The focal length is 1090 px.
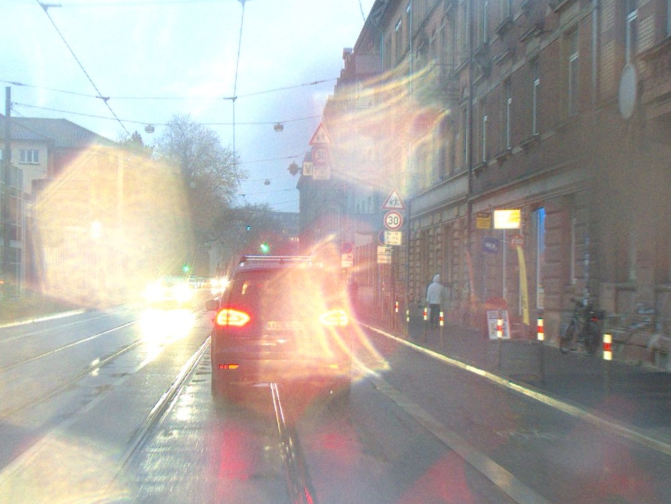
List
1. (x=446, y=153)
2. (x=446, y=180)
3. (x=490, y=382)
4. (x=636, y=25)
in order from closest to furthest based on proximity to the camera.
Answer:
(x=490, y=382)
(x=636, y=25)
(x=446, y=180)
(x=446, y=153)

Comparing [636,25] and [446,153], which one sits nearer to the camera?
[636,25]

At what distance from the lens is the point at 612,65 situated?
21.9 metres

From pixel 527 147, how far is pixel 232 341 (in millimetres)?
16843

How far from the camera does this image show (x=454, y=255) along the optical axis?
39144 mm

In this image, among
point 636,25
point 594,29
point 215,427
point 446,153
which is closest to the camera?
point 215,427

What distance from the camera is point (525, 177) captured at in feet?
92.0

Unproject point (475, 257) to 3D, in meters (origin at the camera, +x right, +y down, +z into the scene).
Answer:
(4.48, 0.17, 35.06)

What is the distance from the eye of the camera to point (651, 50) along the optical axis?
65.8 feet

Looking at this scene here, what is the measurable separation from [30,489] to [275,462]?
538 cm

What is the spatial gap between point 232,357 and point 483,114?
22.8 meters

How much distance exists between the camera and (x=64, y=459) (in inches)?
358

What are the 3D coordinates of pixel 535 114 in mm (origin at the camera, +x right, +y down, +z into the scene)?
(5159, -3385, 28347)

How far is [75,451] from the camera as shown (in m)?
9.43

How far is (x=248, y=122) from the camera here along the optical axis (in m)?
35.2

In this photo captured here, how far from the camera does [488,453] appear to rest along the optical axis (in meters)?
10.1

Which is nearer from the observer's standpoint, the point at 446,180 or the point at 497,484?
the point at 497,484

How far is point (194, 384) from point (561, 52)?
1538cm

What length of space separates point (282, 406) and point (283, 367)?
0.45 metres

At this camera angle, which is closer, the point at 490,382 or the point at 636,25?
the point at 490,382

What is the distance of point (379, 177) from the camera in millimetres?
35397

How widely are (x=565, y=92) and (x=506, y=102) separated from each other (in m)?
6.18

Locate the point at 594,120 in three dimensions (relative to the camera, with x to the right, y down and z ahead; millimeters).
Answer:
(5396, -2612, 22922)
